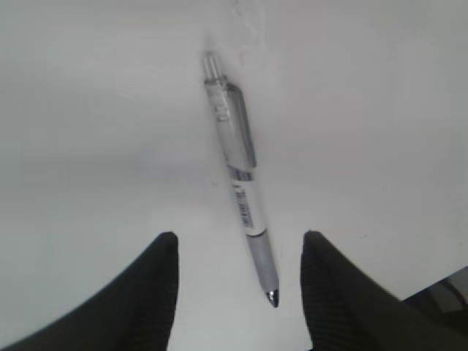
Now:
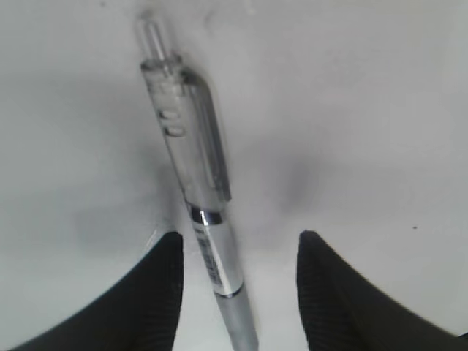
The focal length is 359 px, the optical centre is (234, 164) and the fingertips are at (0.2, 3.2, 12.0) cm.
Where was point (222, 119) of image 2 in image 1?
[251, 115]
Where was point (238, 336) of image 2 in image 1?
[264, 271]
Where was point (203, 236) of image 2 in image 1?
[240, 190]
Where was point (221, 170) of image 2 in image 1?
[250, 145]
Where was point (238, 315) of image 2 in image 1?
[263, 252]
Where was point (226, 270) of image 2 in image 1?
[255, 215]
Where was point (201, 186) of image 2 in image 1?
[238, 155]
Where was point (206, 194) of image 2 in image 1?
[241, 161]
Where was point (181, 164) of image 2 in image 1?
[226, 140]
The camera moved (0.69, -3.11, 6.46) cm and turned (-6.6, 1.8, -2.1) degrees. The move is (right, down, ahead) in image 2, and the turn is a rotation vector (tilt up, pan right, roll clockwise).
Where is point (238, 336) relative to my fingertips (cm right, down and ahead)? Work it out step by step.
In image 1: (264, 271)
Lens distortion: small
With the camera's turn undone = (264, 271) rotated by (6.6, -1.8, 2.1) degrees = (249, 228)
Shift in y = 228 - 336 = -108 px
Pixels from centre = 228 - 164 = 64 px
Depth = (focal length · move down - pixels from centre · move ahead) / shift = (359 · (-3.11) - 64 · 6.46) / (-108) = (-1116.49 - 413.44) / (-108) = -1529.93 / (-108) = 14.2 cm
Right of the camera = (x - centre x) · depth / focal length = (238 - 234) · 14.2 / 359 = 0.2 cm
Down from the camera = (y - centre y) · depth / focal length = (336 - 164) · 14.2 / 359 = 6.8 cm
From the fingertips = (right, down, depth) - fingertips = (0.2, 6.8, 14.2) - (0.2, 3.2, 12.0) = (0.0, 3.6, 2.2) cm
Between the fingers? no
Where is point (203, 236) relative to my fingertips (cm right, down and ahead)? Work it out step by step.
In image 1: (240, 190)
Lens distortion: small
With the camera's turn undone = (240, 190) rotated by (6.6, -1.8, 2.1) degrees = (229, 149)
Shift in y = 149 - 236 = -87 px
Pixels from centre = 149 - 164 = -15 px
Depth = (focal length · move down - pixels from centre · move ahead) / shift = (359 · (-3.11) - (-15) · 6.46) / (-87) = (-1116.49 - (-96.9)) / (-87) = -1019.59 / (-87) = 11.7 cm
Right of the camera = (x - centre x) · depth / focal length = (203 - 234) · 11.7 / 359 = -1.0 cm
Down from the camera = (y - centre y) · depth / focal length = (236 - 164) · 11.7 / 359 = 2.3 cm
From the fingertips = (right, down, depth) - fingertips = (-1.0, 2.3, 11.7) - (0.2, 3.2, 12.0) = (-1.2, -0.9, -0.3) cm
Between the fingers? yes
